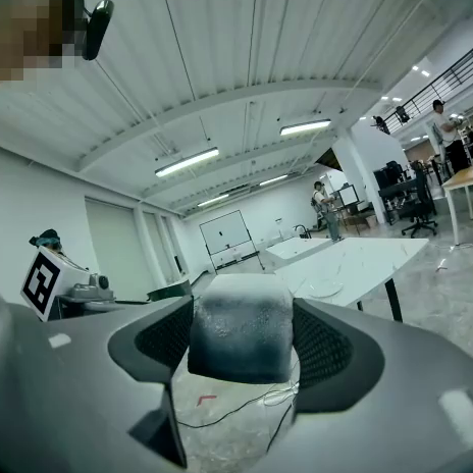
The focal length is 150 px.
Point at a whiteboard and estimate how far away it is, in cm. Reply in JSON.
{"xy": [225, 231], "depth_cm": 430.1}
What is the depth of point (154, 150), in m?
2.28
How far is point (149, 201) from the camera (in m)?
3.78
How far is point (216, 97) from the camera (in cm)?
166.6
